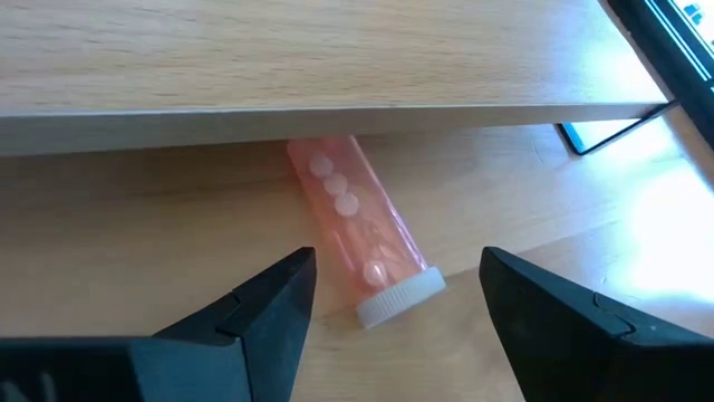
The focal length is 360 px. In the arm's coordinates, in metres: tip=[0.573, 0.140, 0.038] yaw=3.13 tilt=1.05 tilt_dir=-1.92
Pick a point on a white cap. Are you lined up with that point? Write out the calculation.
White cap: pixel (398, 300)
Going straight down, the gripper lands at: (353, 293)
Offset right in the picture ≈ 0.011 m
Offset up in the picture ≈ -0.005 m
Picture right, in the arm's axes = (cos(yaw), sin(yaw)) = (cos(3.13), sin(3.13)) = (-1.000, 0.012)
Picture up, in the arm's axes = (-sin(yaw), cos(yaw)) = (-0.012, -1.000)
Move = offset right × picture right + offset up × picture up = 0.011 × (-1.000, 0.012) + (-0.005) × (-0.012, -1.000) = (-0.011, 0.005) m
Target = tip + move = (0.573, 0.140) + (-0.011, 0.005) = (0.562, 0.145) m
Length of the move = √((-0.011)² + 0.005²) = 0.012 m
Lined up (within 0.02 m)? 0.012 < 0.02, so yes
